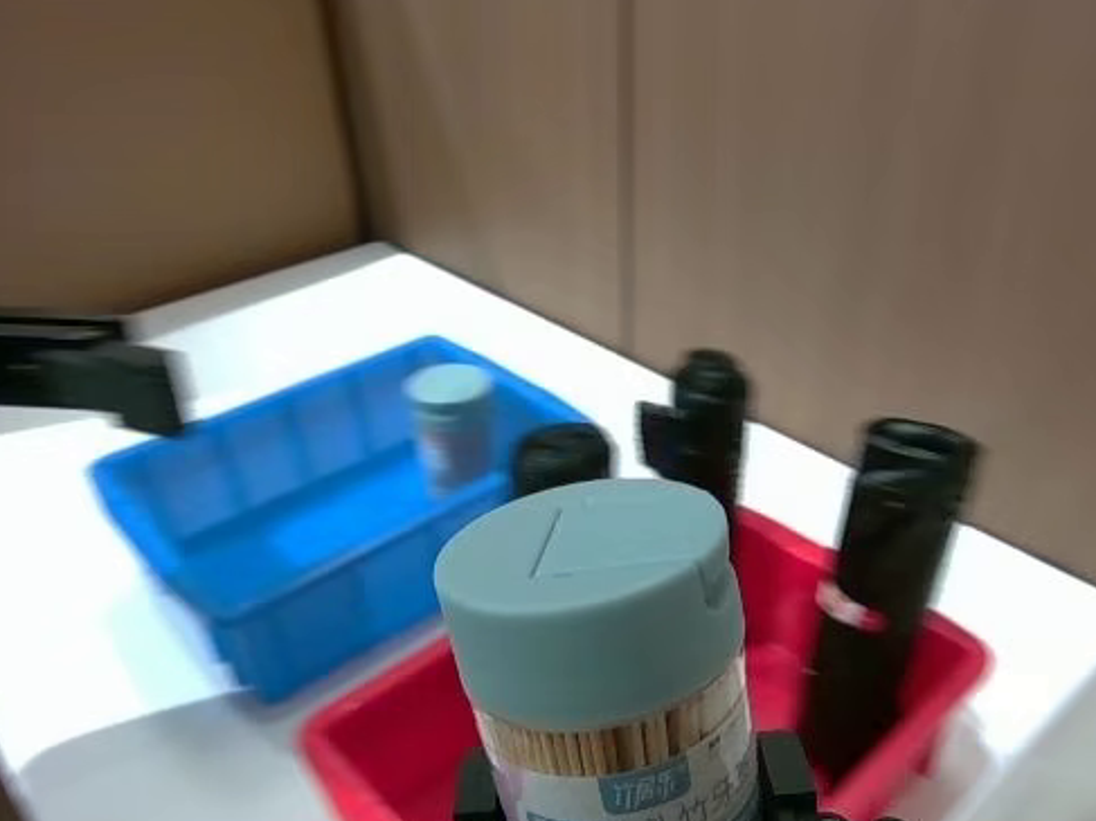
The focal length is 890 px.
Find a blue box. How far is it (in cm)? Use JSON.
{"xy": [289, 518], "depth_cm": 56.5}
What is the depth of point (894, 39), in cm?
46.7
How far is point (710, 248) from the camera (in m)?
0.62
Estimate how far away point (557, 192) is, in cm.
71.2
